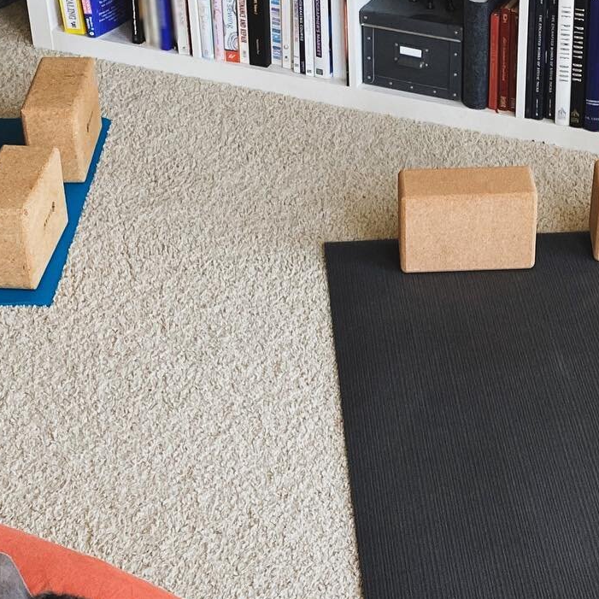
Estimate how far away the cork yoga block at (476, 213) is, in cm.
233.6
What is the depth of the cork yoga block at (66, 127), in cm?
257.8
